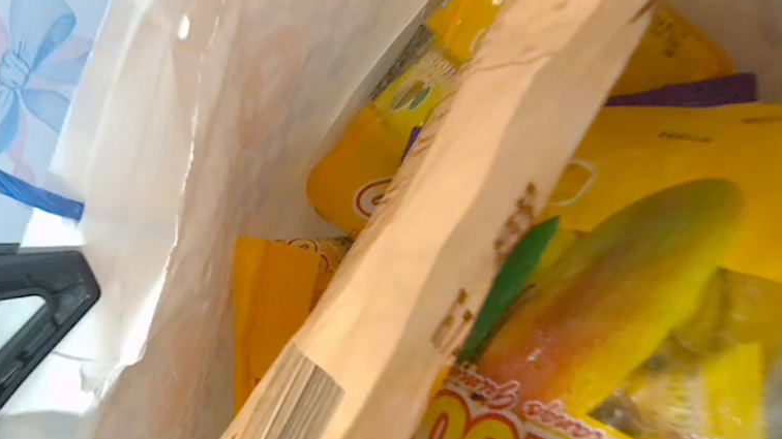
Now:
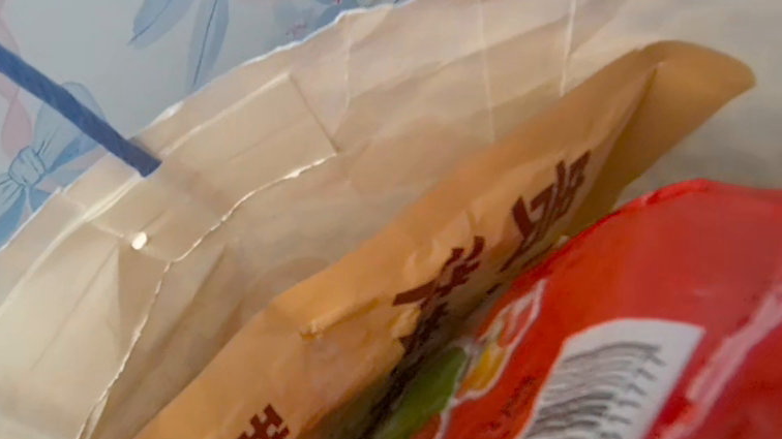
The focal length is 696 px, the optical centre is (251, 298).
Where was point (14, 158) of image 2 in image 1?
[0, 64]
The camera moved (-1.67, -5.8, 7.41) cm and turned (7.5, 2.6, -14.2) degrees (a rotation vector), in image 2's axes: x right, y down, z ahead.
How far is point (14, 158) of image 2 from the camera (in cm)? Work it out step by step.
Match in image 1: (0, 64)
Lens distortion: small, but non-square pixels can throw off triangulation
Depth ≈ 52.3 cm
